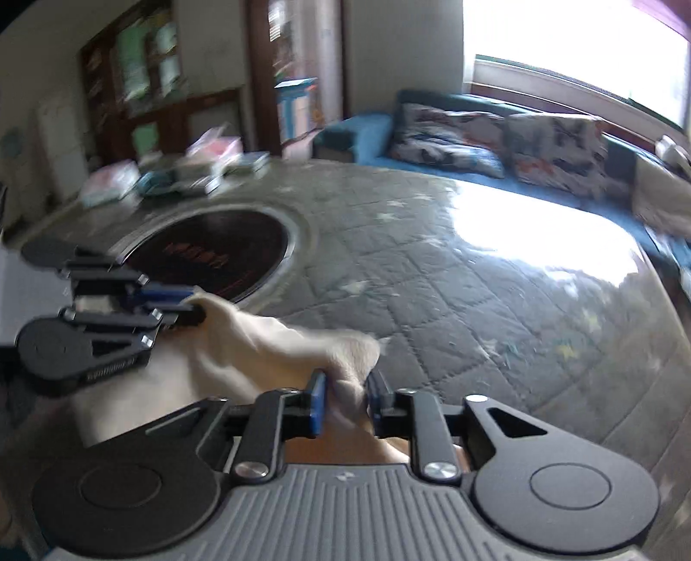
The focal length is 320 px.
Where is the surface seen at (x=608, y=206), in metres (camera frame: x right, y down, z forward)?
(1.450, -0.515, 1.271)

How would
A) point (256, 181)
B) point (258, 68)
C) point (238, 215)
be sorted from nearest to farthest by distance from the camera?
1. point (238, 215)
2. point (256, 181)
3. point (258, 68)

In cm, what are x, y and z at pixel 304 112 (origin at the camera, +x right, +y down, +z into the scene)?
(-46.7, -213.3, 318.8)

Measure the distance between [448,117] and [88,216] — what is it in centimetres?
176.0

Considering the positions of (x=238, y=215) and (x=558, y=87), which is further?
(x=558, y=87)

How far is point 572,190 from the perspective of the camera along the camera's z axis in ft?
4.459

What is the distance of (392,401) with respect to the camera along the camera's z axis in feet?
0.326

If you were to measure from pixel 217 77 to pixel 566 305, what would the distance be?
2.932 metres

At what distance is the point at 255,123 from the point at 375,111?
103.5cm

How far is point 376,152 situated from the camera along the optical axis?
1531mm

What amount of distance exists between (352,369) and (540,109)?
242.7 cm

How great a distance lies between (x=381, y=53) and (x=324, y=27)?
2.665 metres

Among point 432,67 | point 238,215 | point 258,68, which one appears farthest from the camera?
point 258,68

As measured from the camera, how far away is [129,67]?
2739mm

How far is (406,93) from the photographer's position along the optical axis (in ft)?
5.474

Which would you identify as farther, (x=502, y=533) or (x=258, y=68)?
(x=258, y=68)

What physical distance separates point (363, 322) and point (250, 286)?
121 mm

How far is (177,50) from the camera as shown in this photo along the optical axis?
77.95 inches

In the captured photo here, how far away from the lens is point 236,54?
190.4 cm

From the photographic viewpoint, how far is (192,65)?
6.736ft

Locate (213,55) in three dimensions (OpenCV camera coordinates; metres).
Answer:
(-1.114, -2.071, 1.951)

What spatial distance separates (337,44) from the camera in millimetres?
1676

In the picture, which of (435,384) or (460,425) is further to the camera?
(435,384)
